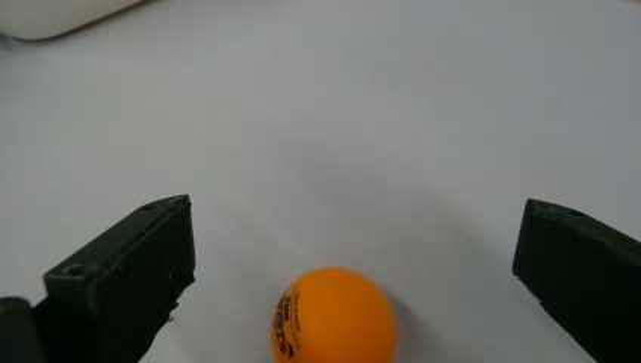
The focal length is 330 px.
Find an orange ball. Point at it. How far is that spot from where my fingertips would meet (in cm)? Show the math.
Where the fingertips would meet: pixel (346, 200), depth ≈ 11.2 cm
Orange ball: pixel (333, 327), depth ≈ 9.2 cm
Ahead = object depth - fingertip depth = 9.2 - 11.2 = -2.0 cm
Right of the fingertips ≈ -0.5 cm
Down from the fingertips ≈ 3.5 cm
Total distance = sqrt(ahead^2 + right^2 + down^2) = sqrt((-2.0)^2 + (-0.5)^2 + 3.5^2) = 4.1 cm
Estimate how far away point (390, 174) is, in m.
0.165
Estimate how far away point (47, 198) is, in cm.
16.4
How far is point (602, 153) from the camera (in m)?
0.167
